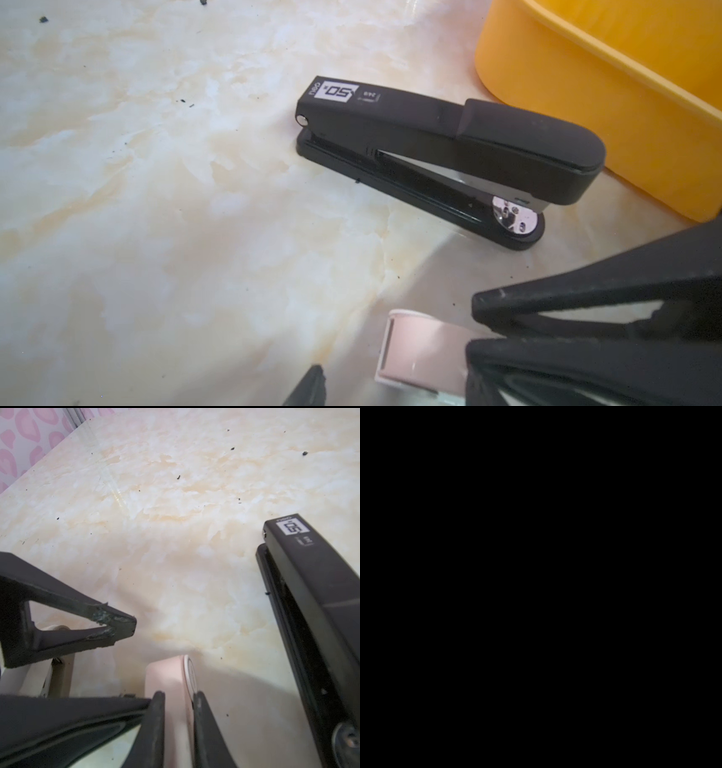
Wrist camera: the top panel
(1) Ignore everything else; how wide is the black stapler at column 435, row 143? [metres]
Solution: 0.06 m wide.
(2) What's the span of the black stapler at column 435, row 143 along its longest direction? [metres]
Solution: My estimate is 0.14 m.
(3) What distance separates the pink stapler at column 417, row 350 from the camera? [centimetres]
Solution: Close to 11 cm.
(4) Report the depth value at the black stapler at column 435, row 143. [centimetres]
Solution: I'd say 13 cm.
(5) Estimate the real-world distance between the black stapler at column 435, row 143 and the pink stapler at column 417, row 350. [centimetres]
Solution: About 8 cm, straight-line.
